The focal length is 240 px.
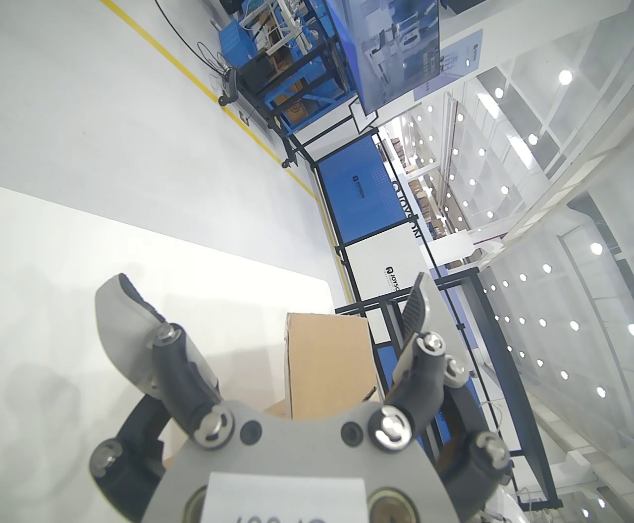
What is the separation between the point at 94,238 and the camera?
0.24 metres

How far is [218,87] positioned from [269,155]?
0.75 metres

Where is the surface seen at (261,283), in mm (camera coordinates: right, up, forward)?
(-86, -36, 496)

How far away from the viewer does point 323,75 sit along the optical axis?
2.19 metres

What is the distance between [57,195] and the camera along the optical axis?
0.75 meters

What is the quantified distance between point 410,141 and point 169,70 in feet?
17.79

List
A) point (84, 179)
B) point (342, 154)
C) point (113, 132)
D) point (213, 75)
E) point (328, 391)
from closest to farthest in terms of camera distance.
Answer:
point (328, 391)
point (84, 179)
point (113, 132)
point (213, 75)
point (342, 154)

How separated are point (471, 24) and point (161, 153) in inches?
137.49

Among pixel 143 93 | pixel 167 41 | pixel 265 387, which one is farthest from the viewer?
pixel 167 41

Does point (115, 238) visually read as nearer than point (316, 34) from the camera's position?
Yes

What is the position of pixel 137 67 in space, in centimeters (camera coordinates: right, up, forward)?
(-95.8, 115.3, 127.5)

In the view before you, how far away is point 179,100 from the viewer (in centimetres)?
151.4

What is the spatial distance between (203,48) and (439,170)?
5.45 m

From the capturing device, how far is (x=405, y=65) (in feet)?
6.99

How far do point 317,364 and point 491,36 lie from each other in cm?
418.8

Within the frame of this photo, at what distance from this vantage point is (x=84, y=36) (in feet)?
3.28

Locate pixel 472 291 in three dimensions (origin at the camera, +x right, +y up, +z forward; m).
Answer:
(0.634, -0.096, 0.866)

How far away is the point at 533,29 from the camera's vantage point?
2.42 m

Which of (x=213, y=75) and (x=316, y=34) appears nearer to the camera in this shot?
(x=213, y=75)

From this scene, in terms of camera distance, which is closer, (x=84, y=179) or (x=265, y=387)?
(x=265, y=387)

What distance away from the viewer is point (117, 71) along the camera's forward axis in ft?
3.72

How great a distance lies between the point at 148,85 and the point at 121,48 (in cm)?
22.9

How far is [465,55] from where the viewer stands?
265.3cm
